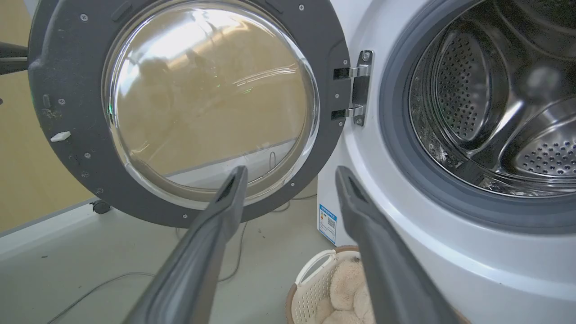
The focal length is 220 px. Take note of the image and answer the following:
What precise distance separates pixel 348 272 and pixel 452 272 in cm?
19.4

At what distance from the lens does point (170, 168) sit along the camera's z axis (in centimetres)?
34.4

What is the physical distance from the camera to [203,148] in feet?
1.143

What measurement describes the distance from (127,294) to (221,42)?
2.220 feet

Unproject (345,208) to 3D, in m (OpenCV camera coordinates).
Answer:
(0.023, 0.019, 0.087)

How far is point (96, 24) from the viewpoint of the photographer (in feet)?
0.798

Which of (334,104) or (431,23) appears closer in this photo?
(431,23)

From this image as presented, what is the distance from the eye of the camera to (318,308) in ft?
1.605

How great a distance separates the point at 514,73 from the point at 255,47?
24.15 inches

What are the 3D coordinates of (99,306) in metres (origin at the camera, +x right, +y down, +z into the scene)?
(-0.482, 0.376, 0.537)

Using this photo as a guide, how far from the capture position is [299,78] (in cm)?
35.3

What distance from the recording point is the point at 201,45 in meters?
0.287

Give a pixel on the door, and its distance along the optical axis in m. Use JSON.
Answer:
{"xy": [68, 113], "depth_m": 0.271}

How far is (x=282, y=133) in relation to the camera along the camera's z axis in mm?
384

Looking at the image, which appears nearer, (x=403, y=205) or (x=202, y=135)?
(x=202, y=135)

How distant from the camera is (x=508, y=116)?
529mm

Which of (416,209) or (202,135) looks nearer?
(202,135)

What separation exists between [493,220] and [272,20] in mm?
431
